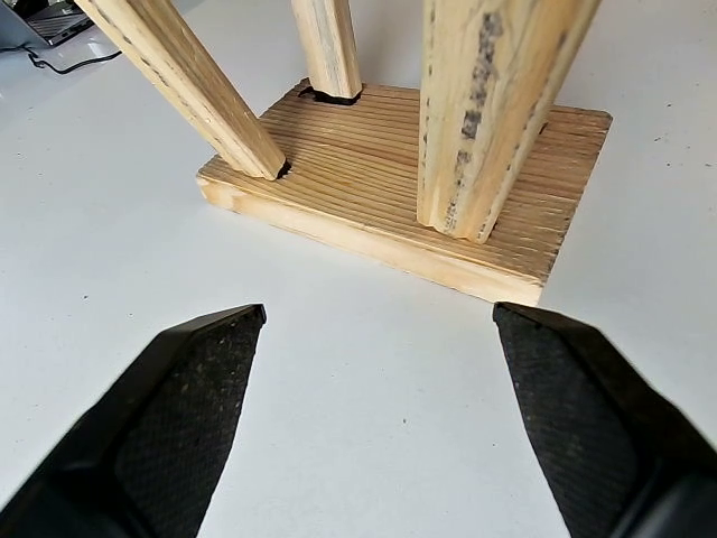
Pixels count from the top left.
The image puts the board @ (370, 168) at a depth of 218 mm.
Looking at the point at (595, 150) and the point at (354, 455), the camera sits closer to the point at (354, 455).
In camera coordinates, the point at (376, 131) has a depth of 237 mm.
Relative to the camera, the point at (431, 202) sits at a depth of 162 mm.
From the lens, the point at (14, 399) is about 197 mm away.
